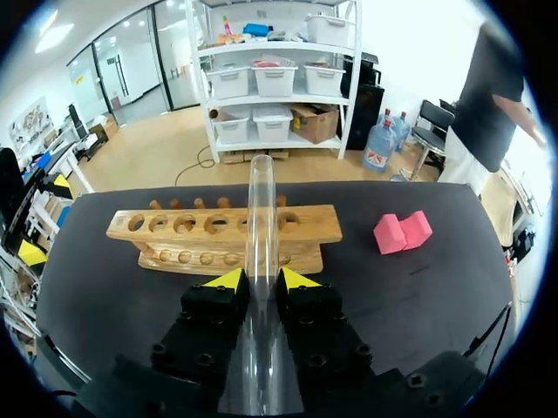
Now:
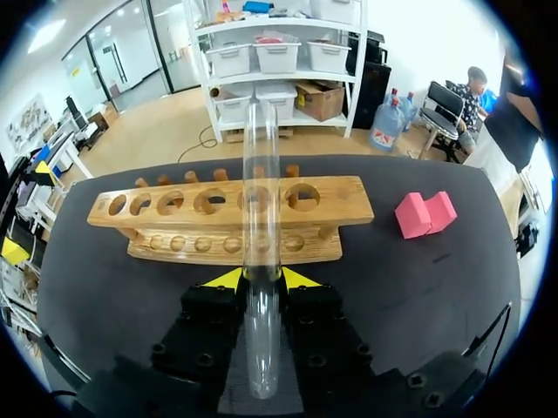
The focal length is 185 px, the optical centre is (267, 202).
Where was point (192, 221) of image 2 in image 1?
[198, 239]
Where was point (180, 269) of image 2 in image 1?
[186, 279]
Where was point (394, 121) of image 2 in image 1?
[387, 141]
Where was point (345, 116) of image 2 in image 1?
[339, 138]
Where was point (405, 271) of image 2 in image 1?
[383, 282]
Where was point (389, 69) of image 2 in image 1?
[382, 90]
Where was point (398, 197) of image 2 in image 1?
[377, 218]
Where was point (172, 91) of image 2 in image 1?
[171, 109]
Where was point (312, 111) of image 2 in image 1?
[307, 133]
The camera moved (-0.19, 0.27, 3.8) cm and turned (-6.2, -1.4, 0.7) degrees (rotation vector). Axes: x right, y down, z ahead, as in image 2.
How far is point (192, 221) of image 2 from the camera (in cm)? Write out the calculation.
In image 1: (198, 239)
Lens distortion: too large to triangulate
Depth ≈ 10.7 cm
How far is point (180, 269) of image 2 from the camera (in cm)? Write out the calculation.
In image 1: (186, 279)
Lens distortion: too large to triangulate
Depth ≈ 17.2 cm
